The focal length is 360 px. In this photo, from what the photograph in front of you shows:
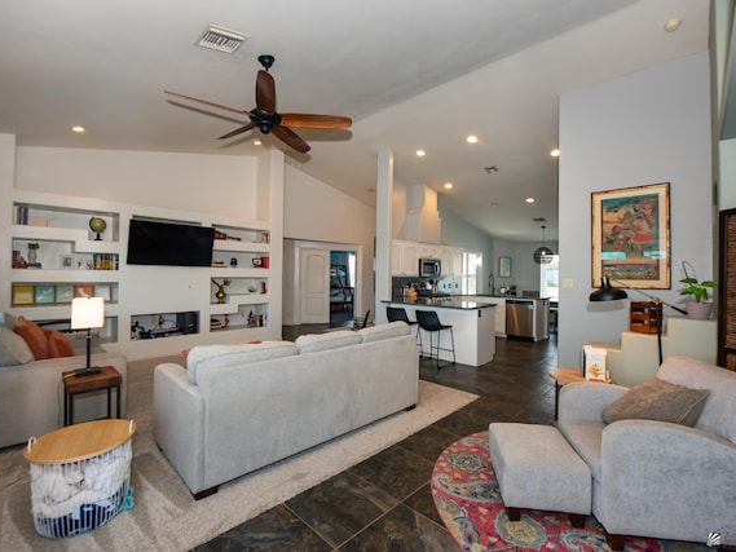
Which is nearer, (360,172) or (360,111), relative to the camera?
(360,111)

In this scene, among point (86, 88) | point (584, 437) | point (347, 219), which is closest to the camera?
point (584, 437)

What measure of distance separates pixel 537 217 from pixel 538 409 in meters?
6.61

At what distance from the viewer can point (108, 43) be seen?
2853 mm

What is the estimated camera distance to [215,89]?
386 cm

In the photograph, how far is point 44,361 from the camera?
9.25 ft

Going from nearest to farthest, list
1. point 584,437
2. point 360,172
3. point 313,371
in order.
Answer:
point 584,437 → point 313,371 → point 360,172

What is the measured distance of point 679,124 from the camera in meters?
3.55

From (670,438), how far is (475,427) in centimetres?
164

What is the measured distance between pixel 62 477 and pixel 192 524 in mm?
682

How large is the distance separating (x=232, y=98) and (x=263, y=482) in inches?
155

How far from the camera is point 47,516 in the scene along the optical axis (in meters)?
1.71

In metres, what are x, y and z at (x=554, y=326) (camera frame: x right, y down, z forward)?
(4.43, 1.20, 8.75)

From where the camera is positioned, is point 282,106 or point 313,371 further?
point 282,106

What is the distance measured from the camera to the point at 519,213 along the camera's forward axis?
8.90 metres

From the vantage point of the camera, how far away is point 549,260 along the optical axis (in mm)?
9118

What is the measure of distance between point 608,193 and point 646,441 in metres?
2.97

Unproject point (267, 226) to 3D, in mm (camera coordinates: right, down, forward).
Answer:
(-1940, -942, 6759)

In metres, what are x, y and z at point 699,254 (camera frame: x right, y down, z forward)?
(3.10, -0.21, 3.49)

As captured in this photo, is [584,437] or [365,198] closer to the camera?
[584,437]

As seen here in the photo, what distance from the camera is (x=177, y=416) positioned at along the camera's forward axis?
225cm

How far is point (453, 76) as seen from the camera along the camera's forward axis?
4.20 m

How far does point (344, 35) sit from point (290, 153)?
376cm
